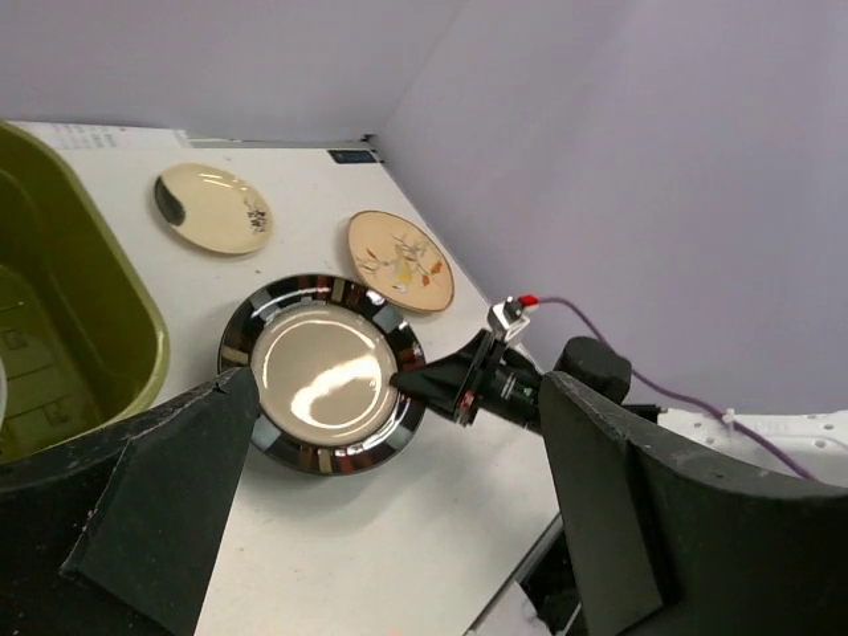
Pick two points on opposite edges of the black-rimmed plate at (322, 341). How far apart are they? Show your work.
True size: about 21.9 cm
Edges: (282, 279), (372, 467)
Size in the image = sqrt((372 - 282)^2 + (467 - 279)^2) = 208 px
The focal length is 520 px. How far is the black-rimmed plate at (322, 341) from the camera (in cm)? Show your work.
Distance from the camera = focal length * true size / size in the image = 520 * 21.9 / 208 = 54.8 cm
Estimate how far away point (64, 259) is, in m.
0.417
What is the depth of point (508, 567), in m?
0.620
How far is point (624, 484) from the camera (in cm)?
8.9
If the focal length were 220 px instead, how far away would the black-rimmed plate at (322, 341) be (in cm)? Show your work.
Distance from the camera = focal length * true size / size in the image = 220 * 21.9 / 208 = 23.2 cm
